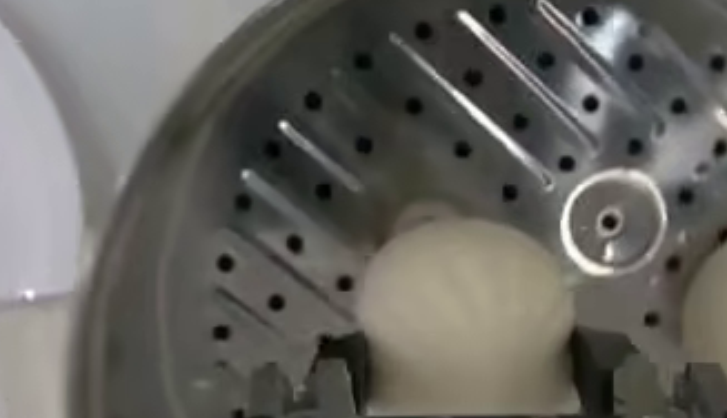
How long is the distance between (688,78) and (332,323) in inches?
6.61

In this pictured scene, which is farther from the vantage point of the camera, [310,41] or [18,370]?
[310,41]

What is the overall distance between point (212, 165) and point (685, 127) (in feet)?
0.594

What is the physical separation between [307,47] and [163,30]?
0.567ft

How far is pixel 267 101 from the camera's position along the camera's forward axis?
0.270 m

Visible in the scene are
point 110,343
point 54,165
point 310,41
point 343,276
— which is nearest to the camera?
point 110,343

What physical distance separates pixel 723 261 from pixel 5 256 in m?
0.367

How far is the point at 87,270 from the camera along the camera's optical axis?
20.9cm

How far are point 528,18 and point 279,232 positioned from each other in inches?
4.84

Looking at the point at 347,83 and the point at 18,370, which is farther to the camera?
the point at 347,83

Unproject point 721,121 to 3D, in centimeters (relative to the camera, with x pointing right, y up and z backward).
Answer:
(14.1, 3.4, -27.3)

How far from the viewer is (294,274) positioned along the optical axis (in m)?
0.288

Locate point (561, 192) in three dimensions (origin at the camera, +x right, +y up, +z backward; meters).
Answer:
(0.078, 0.007, -0.280)

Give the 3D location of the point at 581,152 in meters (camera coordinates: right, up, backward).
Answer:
(0.085, 0.022, -0.276)

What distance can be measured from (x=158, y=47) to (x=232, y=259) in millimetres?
175

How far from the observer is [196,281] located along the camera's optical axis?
11.31 inches

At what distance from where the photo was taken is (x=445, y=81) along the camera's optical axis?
26.9cm

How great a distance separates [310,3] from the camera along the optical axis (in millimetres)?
193

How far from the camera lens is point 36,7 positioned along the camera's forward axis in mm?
405

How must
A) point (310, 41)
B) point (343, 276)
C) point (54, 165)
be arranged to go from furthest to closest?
1. point (54, 165)
2. point (343, 276)
3. point (310, 41)

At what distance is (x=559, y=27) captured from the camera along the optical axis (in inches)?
10.42

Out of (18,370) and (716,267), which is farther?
(716,267)

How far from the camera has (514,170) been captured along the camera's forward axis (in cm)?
27.8
